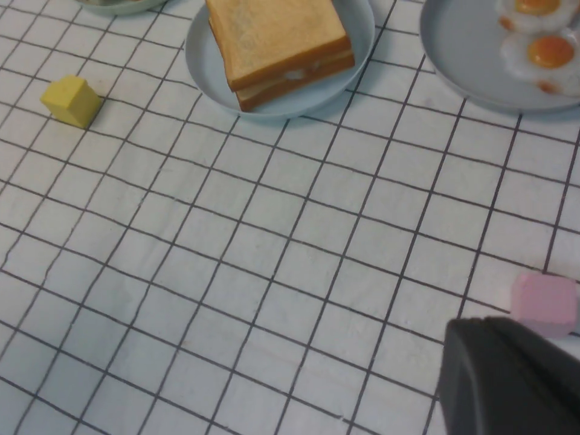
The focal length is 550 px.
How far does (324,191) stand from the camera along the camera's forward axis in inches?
19.03

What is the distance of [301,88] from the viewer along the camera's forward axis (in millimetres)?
531

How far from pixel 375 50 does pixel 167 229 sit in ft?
0.869

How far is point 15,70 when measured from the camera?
0.608 m

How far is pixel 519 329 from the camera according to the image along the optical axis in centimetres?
10.3

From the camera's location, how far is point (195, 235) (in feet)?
1.587

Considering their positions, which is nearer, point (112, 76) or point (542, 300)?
point (542, 300)

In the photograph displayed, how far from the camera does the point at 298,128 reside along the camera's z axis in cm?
51.6

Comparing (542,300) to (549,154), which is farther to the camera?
(549,154)

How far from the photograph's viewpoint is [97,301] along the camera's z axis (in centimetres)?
46.9

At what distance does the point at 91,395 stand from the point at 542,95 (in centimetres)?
45.6

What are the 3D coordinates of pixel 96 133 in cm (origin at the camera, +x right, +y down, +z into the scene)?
(-19.7, -8.5, 55.1)

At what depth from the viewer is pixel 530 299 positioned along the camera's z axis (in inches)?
14.98

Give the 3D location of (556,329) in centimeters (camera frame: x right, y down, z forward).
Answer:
(18.1, 7.7, 38.3)

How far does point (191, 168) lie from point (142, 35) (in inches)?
7.45

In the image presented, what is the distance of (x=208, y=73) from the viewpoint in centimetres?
56.0

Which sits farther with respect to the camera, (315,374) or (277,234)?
(277,234)

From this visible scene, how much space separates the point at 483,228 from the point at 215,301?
0.737 feet

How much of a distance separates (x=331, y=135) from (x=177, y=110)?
16.0 centimetres

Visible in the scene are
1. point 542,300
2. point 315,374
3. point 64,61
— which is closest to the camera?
point 542,300

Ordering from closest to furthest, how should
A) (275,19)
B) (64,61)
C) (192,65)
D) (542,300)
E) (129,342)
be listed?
(542,300) → (129,342) → (275,19) → (192,65) → (64,61)

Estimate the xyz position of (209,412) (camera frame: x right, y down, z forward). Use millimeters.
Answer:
(-62, 149, 415)

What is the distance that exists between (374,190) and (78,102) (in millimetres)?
301
